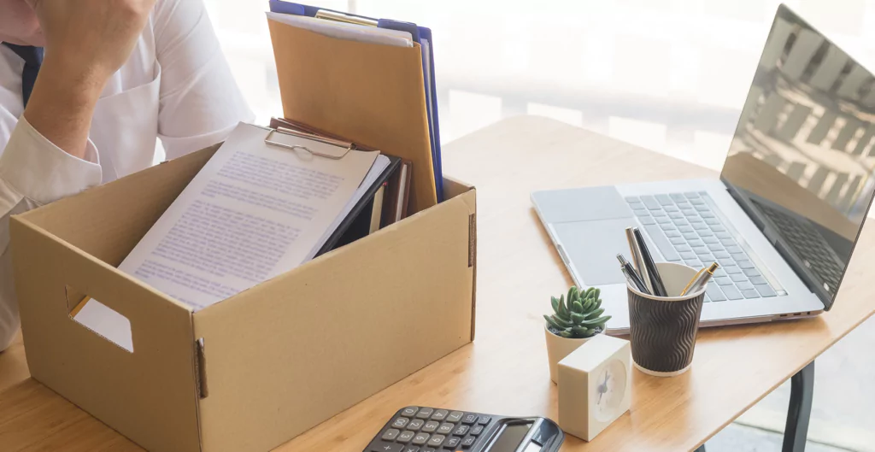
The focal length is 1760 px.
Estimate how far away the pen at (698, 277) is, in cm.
188.8
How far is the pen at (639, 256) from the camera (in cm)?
190.7
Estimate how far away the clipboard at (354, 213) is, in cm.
191.7
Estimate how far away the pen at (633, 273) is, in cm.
189.9
